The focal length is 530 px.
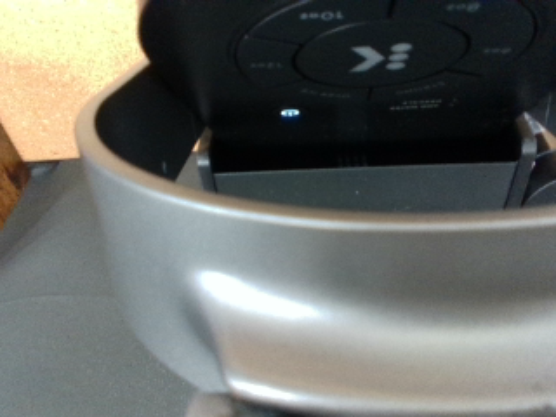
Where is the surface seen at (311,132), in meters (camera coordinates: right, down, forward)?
(0.009, -0.026, 0.183)

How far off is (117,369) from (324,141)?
0.926ft

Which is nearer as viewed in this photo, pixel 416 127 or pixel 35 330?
pixel 416 127

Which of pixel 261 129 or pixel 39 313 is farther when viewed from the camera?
pixel 39 313

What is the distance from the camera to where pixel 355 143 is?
19.1 cm

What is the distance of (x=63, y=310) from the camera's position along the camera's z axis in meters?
0.43

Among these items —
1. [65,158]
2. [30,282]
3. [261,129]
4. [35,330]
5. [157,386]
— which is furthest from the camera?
[65,158]

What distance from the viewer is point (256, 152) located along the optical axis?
0.20 metres

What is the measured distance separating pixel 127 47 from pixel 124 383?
0.979ft

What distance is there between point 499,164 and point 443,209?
27 millimetres

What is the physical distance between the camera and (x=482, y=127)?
18.4 cm

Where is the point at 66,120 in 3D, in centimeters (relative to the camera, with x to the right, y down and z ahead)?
(-22.9, -9.0, 55.6)

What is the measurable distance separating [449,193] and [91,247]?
37.2 cm

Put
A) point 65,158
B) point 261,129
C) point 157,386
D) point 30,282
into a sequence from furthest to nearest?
point 65,158
point 30,282
point 157,386
point 261,129

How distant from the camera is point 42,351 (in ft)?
1.33

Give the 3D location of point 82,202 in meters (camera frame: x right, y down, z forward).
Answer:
(-0.205, -0.005, 0.534)

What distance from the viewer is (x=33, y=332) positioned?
1.383ft

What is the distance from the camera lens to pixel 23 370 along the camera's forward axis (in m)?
0.40

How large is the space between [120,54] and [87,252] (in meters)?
0.19

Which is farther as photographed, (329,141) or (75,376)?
(75,376)

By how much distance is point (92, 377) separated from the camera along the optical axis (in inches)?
15.20

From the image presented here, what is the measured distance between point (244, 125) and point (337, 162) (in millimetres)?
38

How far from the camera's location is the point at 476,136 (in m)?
0.19
